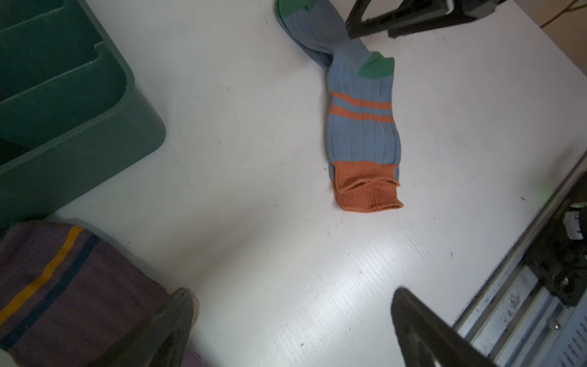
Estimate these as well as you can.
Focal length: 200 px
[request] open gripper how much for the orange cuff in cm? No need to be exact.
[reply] 8 cm.
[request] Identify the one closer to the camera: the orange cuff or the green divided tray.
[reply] The green divided tray.
